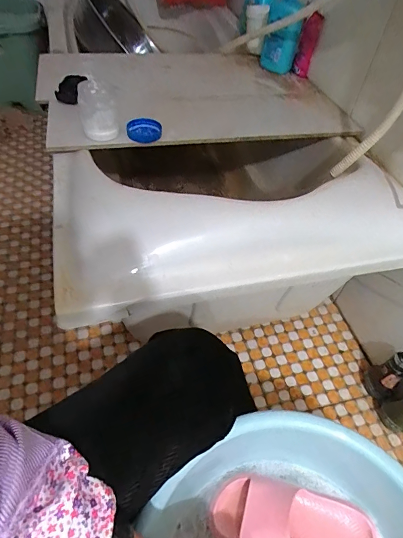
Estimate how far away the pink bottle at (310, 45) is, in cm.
96.5
